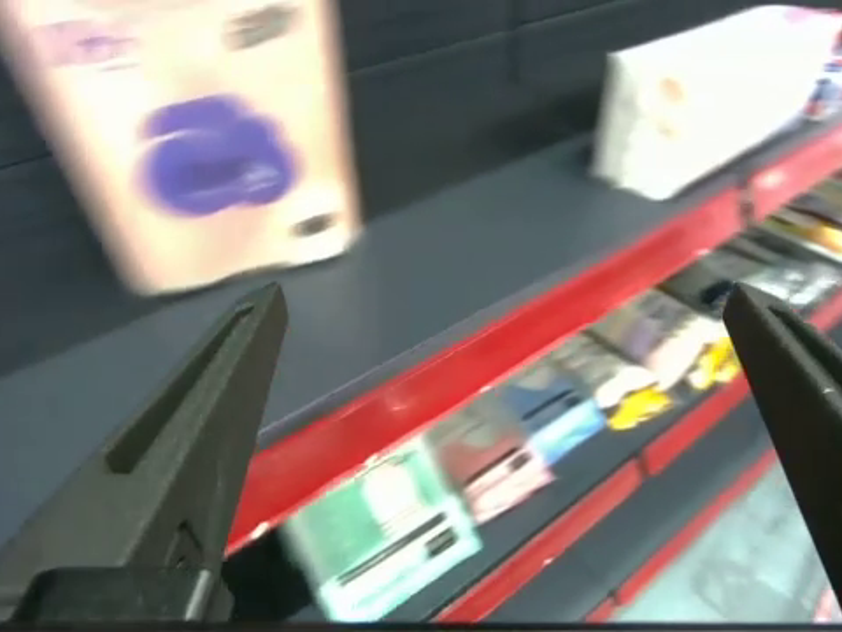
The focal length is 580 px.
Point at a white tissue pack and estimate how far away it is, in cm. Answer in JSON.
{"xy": [704, 97], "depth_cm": 40.2}
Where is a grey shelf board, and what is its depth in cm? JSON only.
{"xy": [432, 262], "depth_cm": 41.1}
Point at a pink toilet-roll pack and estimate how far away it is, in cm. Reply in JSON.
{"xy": [186, 141], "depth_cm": 33.9}
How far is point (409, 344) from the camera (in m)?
0.35
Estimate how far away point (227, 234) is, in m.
0.39
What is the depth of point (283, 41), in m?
0.33
